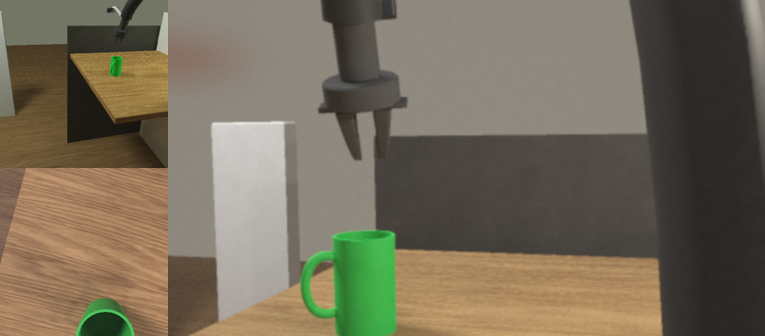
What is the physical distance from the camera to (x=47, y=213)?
1.158ft

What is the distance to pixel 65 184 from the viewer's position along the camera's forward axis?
35.5 cm

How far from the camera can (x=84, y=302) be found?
334mm

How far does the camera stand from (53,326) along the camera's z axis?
33.5 cm

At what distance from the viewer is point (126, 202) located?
1.125 feet

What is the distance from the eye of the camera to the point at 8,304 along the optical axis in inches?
13.58
